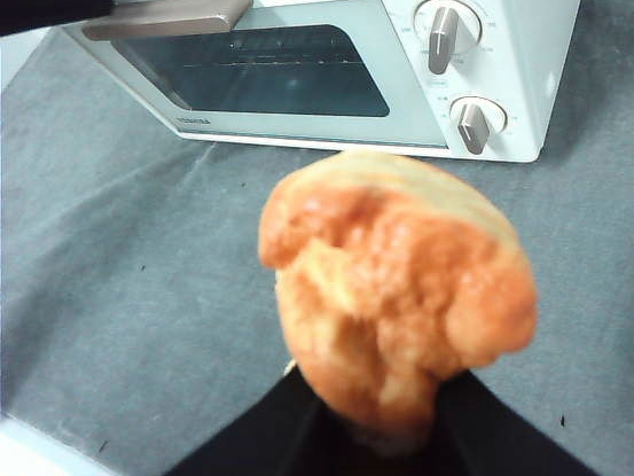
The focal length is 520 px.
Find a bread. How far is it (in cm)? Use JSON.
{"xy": [397, 287], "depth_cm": 7.9}
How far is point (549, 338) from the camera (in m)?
0.323
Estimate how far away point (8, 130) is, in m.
0.728
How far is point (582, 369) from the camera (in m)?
0.307
